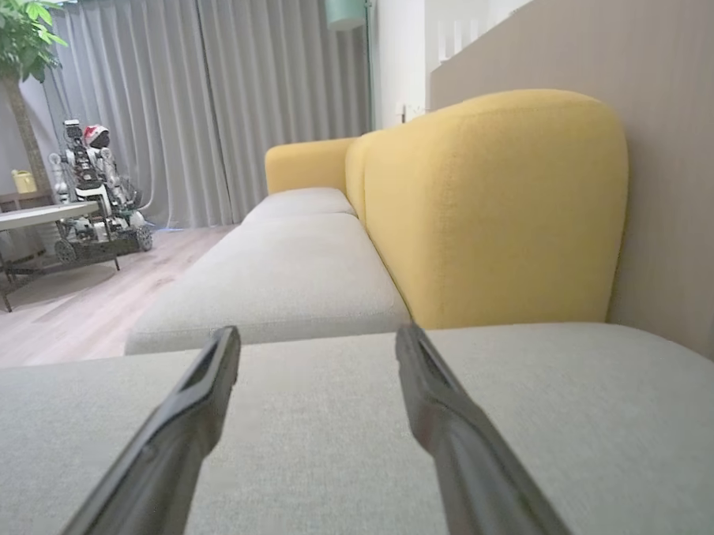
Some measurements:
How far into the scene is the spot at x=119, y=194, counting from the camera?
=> About 262.3 cm.
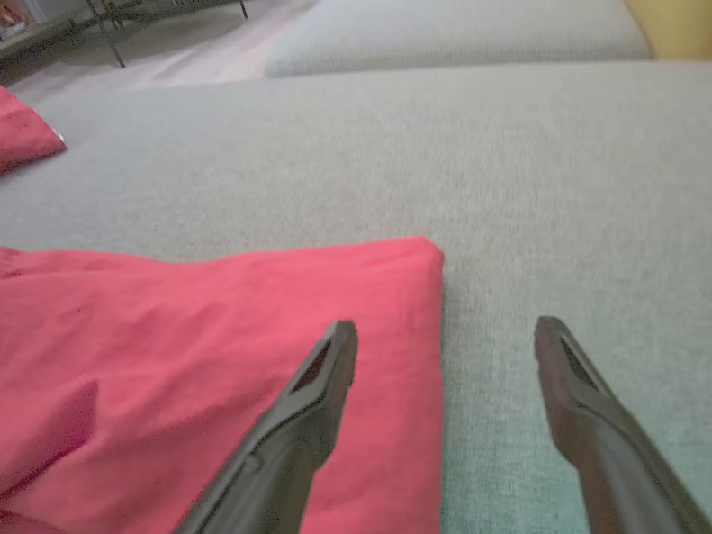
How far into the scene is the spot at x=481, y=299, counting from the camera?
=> About 19.0 cm.
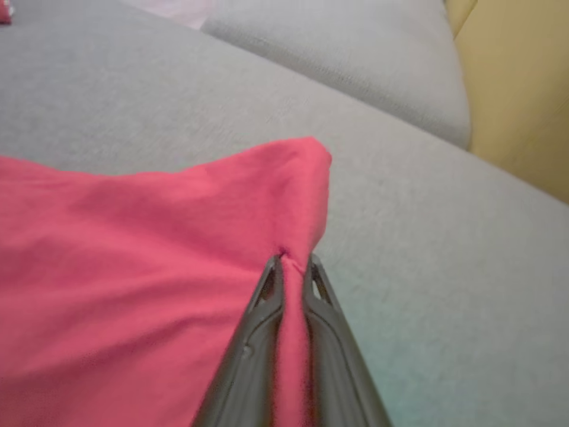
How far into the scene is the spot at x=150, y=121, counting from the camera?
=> About 24.1 cm.
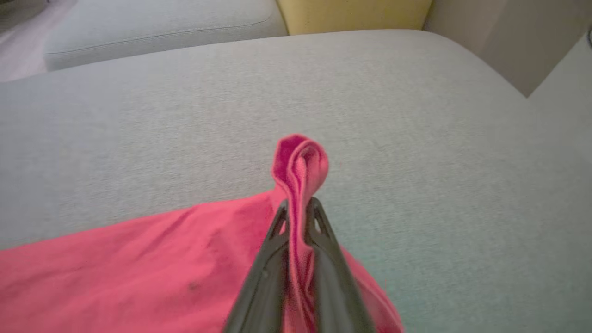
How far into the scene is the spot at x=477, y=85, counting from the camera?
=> About 29.8 cm.
